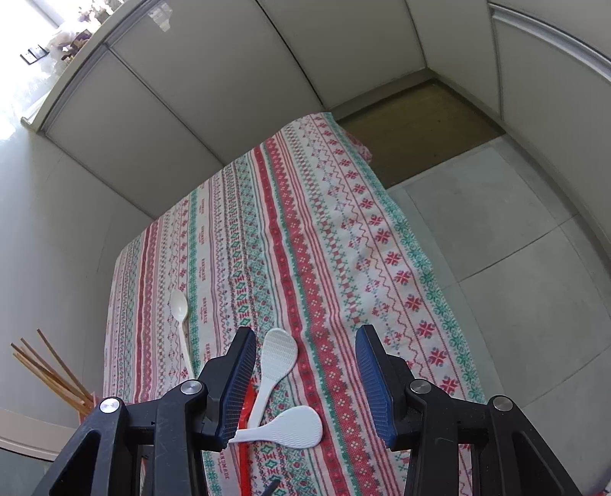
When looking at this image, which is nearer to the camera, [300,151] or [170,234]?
[300,151]

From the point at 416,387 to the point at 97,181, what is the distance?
1.029 meters

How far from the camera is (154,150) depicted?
2.385 feet

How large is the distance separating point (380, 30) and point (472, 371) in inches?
34.41

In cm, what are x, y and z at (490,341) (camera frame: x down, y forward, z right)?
(16.0, 38.4, 34.2)

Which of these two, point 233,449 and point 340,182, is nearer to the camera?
point 233,449

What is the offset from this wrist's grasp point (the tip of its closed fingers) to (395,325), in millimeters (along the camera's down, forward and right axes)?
(30, 106, 84)

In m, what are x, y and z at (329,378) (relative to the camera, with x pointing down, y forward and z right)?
(0.120, 0.238, 0.024)

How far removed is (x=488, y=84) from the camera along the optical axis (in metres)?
0.424

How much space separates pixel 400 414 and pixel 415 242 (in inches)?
8.86

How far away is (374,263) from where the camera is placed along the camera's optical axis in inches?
10.81

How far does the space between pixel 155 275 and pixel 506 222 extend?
0.714 metres

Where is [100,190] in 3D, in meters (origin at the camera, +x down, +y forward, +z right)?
(-0.220, 0.705, -0.707)

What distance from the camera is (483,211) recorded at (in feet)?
1.594

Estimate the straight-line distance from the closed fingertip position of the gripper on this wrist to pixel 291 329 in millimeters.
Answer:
160

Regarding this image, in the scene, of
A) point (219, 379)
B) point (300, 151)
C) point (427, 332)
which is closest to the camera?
point (219, 379)

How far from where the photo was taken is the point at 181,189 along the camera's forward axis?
88.7 cm

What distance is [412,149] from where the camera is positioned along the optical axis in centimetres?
63.8

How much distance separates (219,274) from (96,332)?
1.660 ft

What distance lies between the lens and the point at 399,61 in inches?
26.21

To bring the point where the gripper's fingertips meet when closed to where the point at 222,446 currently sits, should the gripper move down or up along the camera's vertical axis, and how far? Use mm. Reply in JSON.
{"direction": "down", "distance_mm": 19}

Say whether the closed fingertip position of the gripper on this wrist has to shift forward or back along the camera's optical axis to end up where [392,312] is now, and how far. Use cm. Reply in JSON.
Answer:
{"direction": "forward", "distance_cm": 11.2}

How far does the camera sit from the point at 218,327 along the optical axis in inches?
12.79

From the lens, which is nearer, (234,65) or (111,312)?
(111,312)

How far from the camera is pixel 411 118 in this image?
689 mm

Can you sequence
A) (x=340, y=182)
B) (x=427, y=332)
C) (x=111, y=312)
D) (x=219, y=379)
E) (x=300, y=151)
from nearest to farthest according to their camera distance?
(x=219, y=379) → (x=427, y=332) → (x=340, y=182) → (x=300, y=151) → (x=111, y=312)

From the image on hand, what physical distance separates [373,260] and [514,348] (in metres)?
0.360
